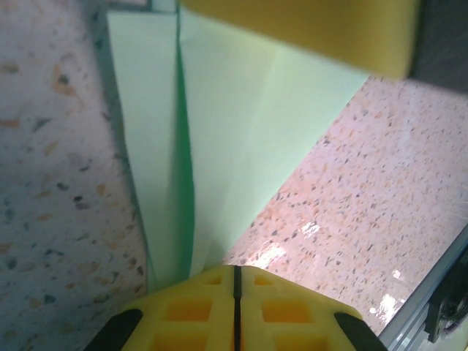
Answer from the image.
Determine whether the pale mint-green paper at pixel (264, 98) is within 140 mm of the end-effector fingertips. Yes.
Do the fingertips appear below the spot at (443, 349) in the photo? No.
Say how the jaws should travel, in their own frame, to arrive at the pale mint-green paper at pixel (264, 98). Right 8 mm; up 54 mm; forward 21 mm.
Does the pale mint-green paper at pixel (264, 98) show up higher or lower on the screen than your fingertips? Higher.
